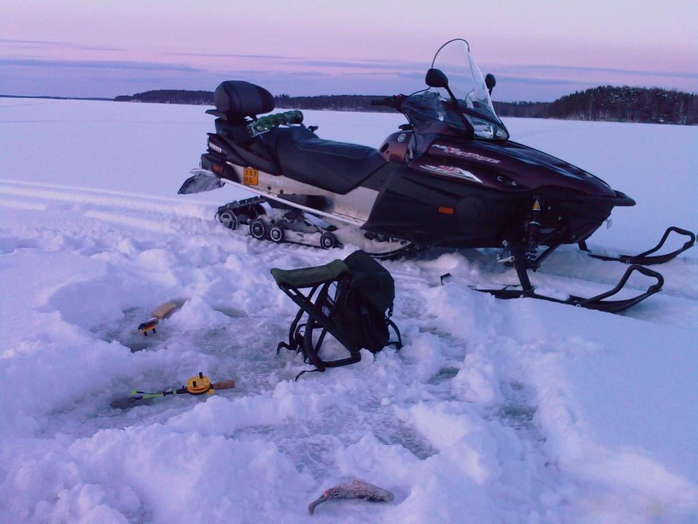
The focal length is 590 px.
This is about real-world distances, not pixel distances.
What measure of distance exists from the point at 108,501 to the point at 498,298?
8.01 feet

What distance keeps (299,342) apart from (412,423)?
765 mm

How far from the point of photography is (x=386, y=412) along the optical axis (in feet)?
7.60

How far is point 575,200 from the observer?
3.45 metres

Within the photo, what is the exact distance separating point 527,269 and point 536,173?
745 millimetres

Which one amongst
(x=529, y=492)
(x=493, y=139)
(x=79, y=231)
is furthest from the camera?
(x=79, y=231)

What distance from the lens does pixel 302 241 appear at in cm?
461

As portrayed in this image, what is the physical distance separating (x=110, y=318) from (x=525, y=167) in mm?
2493

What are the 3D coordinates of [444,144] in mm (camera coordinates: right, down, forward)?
(608, -747, 3754)

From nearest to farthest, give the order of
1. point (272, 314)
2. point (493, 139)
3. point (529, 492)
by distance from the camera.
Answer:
1. point (529, 492)
2. point (272, 314)
3. point (493, 139)

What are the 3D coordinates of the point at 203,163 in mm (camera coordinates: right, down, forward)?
(-1246, -843, 5059)

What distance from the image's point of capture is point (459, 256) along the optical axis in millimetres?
4160

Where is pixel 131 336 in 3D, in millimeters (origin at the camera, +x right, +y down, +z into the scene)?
(-1087, 372, 2949)

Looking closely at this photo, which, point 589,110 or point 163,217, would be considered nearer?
point 163,217

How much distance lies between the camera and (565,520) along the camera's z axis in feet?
5.69

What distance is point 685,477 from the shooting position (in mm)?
1833

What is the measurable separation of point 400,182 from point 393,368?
161 cm

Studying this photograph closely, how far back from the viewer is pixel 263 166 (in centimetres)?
472

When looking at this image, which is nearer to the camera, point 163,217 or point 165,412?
point 165,412

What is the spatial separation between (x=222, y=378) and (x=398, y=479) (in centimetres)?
102

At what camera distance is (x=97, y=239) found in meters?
4.42

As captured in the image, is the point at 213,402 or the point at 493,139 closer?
the point at 213,402

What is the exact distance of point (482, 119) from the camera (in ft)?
12.6
